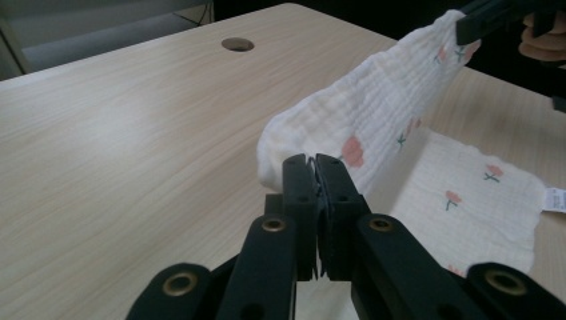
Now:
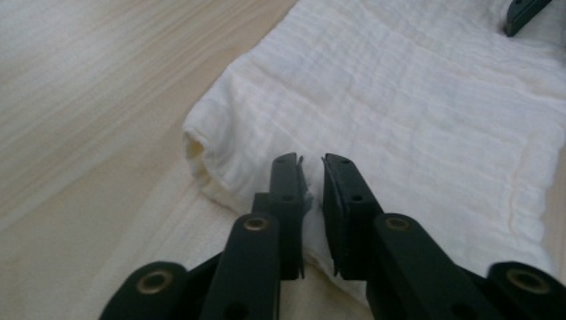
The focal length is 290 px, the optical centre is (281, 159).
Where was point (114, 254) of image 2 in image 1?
out of view
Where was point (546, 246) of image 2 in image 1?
out of view
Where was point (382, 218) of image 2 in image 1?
on the gripper
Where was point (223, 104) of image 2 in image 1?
hidden
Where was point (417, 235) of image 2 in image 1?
on the gripper
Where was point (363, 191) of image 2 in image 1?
on the gripper
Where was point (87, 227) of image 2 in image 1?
out of view
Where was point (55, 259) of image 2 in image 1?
out of view
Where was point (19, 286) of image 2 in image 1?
out of view
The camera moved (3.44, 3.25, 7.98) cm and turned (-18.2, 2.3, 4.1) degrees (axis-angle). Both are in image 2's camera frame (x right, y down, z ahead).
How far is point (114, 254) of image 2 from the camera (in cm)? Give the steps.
Match in image 1: out of view, so can't triangulate
Depth by eye ≈ 9.7 cm
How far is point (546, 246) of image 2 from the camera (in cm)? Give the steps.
Match in image 1: out of view, so can't triangulate
Depth by eye ≈ 11.5 cm
